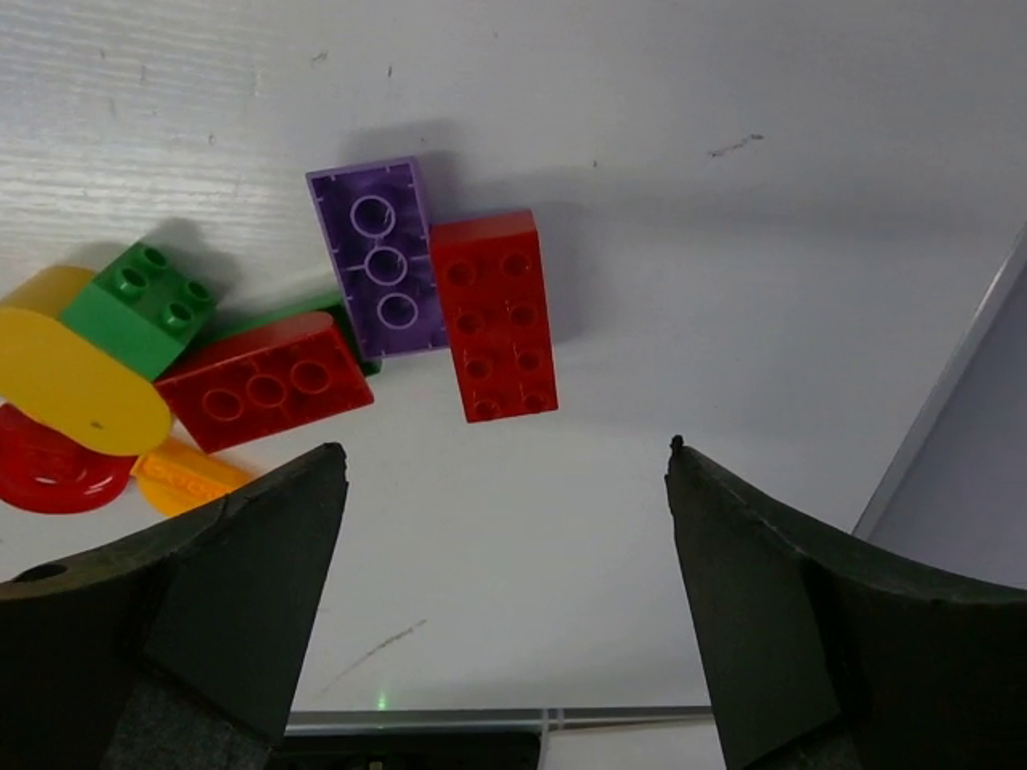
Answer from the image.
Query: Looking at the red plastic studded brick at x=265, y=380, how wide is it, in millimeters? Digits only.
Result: 35
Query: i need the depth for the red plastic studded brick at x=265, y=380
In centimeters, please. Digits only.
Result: 20.6
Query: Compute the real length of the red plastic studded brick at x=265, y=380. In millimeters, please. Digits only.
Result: 63
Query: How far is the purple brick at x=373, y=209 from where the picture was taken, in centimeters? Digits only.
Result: 19.0
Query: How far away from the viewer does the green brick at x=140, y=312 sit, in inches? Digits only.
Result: 7.5
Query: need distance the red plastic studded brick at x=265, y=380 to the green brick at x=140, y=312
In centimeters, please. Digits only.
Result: 4.1
